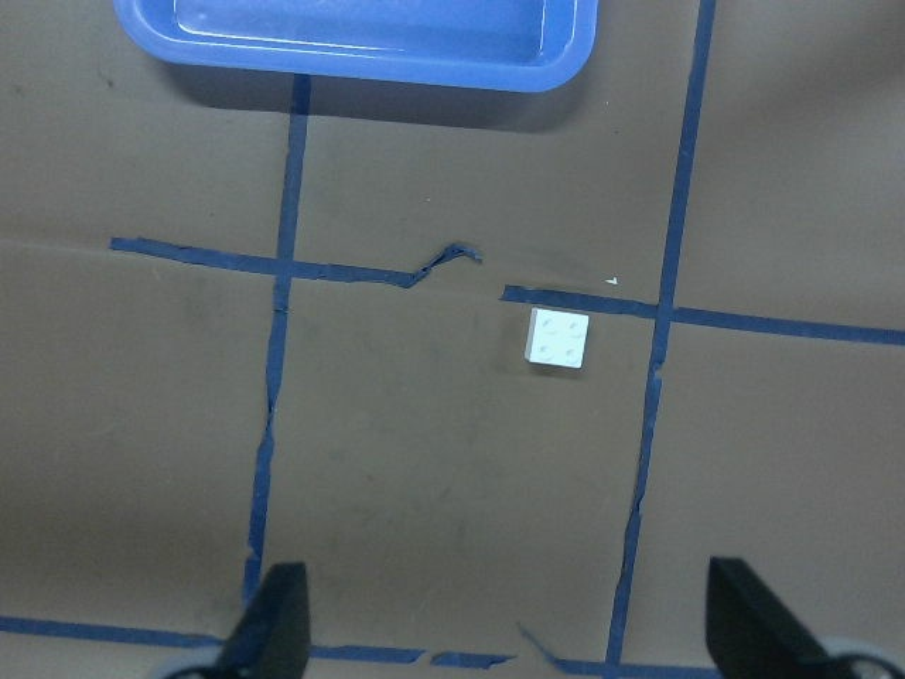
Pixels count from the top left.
The width of the block is 35 millimeters.
